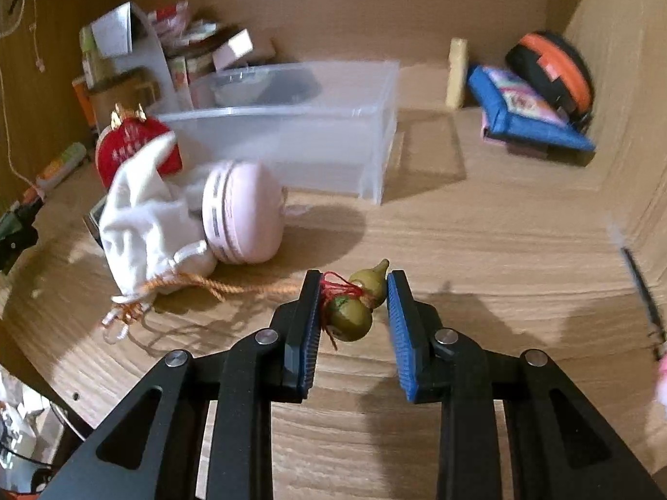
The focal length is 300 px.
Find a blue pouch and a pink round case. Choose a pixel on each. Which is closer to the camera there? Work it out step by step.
Blue pouch: at (522, 108), depth ≈ 25.3 cm
Pink round case: at (243, 218), depth ≈ 15.0 cm
Comparison: 15.0 < 25.3
Closer to the camera: pink round case
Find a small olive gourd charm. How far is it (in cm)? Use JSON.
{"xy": [357, 306], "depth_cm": 10.2}
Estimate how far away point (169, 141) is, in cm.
14.6
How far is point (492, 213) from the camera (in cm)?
21.6
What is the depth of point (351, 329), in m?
0.10
